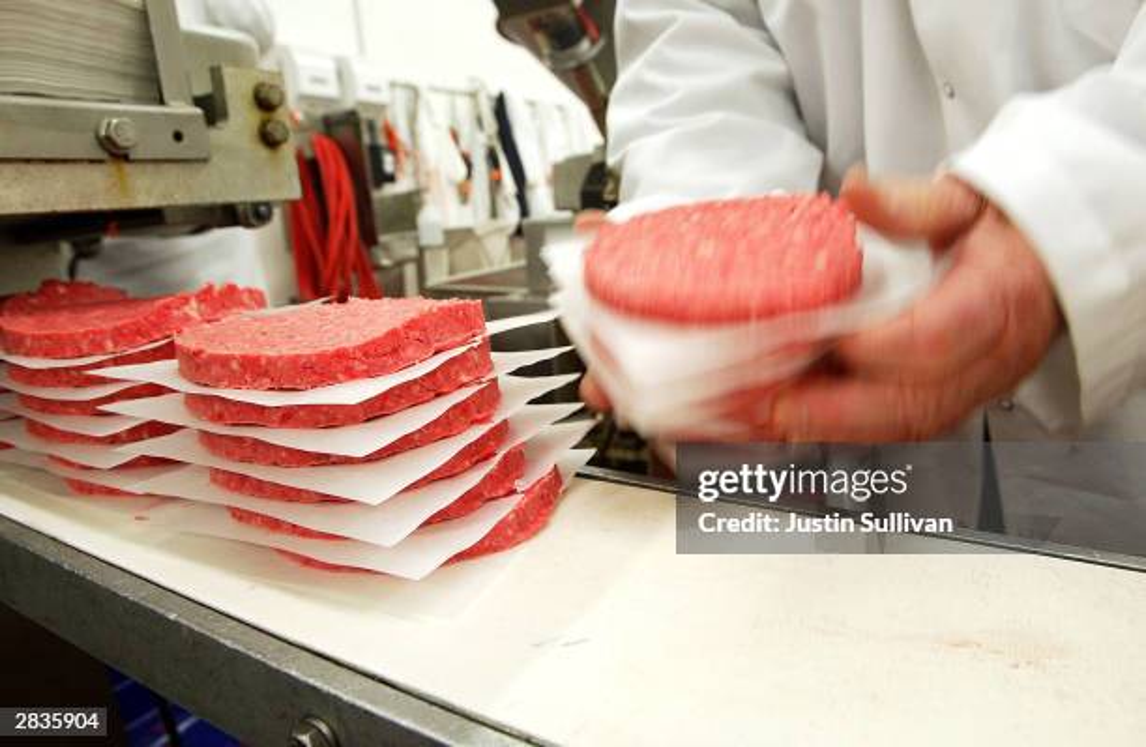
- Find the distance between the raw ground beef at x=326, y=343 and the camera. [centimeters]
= 31.3
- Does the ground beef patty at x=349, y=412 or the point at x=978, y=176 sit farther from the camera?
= ground beef patty at x=349, y=412
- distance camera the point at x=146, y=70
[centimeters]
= 45.3
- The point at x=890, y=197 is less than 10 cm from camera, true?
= no
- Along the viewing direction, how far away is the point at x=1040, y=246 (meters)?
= 0.238
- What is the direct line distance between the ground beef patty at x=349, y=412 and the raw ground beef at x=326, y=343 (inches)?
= 1.1
